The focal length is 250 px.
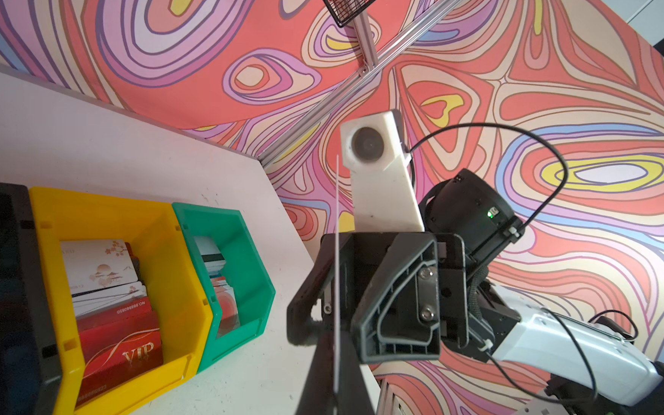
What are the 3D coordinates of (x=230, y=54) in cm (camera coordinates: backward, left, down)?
(-51.0, 20.4, -28.9)

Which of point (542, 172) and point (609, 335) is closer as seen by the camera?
point (609, 335)

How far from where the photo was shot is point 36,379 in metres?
0.158

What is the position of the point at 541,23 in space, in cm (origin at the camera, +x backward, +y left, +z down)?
(-63.7, -53.2, -43.7)

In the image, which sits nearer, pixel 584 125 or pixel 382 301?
pixel 382 301

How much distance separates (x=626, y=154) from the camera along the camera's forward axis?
57.3 cm

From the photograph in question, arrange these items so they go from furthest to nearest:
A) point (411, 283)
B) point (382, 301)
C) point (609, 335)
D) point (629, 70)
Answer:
point (629, 70) → point (609, 335) → point (411, 283) → point (382, 301)

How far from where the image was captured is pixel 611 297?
22.67 inches

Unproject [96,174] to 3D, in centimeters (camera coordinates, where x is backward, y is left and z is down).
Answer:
(-34.0, 31.7, -4.2)

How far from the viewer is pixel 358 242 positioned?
17.1cm

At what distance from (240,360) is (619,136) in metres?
0.894

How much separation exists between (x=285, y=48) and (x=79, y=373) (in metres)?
0.600

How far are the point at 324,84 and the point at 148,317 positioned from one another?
0.676m

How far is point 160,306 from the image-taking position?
292 millimetres

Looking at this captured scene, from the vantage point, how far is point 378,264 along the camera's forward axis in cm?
16.6

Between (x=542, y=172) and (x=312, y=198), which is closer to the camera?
(x=542, y=172)

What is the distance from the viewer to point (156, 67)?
44.7 centimetres

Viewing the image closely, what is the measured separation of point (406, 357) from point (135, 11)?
20.85 inches

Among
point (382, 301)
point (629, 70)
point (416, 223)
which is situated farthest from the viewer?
point (629, 70)

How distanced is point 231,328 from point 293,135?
1.970 ft

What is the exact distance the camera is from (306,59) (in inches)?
24.85

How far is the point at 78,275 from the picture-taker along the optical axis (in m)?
0.250

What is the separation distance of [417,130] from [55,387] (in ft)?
2.548
